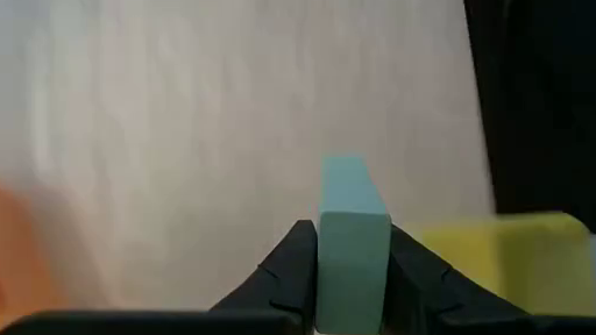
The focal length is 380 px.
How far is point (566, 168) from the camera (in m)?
0.34
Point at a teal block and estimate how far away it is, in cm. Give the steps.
Pixel: (353, 213)
Opposite edges: (318, 244), (389, 248)
Span in the image = √((389 - 318)² + (248 - 244)²) = 71 px
Real span ≈ 1.5 cm
Depth = focal length · real span / span in the image = 380 · 1.5 / 71 = 8.0 cm
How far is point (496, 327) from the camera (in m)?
0.04
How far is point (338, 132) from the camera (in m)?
0.28
